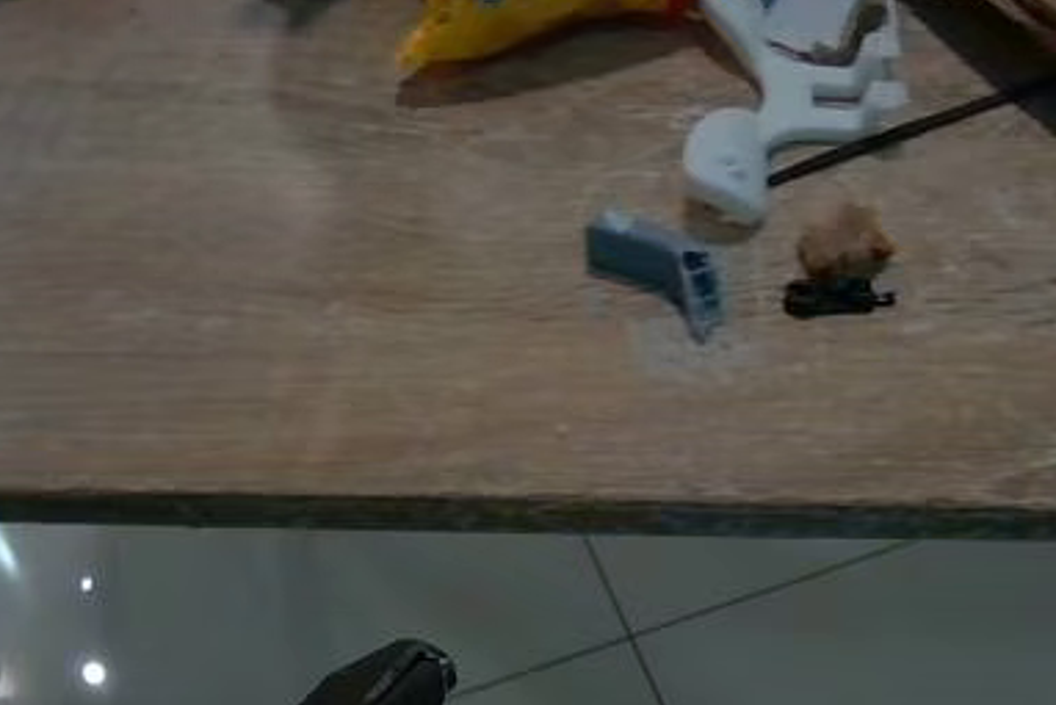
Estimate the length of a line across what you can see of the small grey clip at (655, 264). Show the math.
Physical span ~ 3.4 cm
Endpoints: (589, 222), (724, 309)
Apparent span = sqrt((724 - 589)**2 + (309 - 222)**2) = 161 px
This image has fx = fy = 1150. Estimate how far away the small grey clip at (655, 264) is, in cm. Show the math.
Depth = focal length * physical span / apparent span = 1150 * 3.4 / 161 = 24.3 cm
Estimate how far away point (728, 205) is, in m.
0.249
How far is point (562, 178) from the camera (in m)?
0.264
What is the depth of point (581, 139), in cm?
27.5
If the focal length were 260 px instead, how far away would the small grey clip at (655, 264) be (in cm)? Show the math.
Depth = focal length * physical span / apparent span = 260 * 3.4 / 161 = 5.5 cm
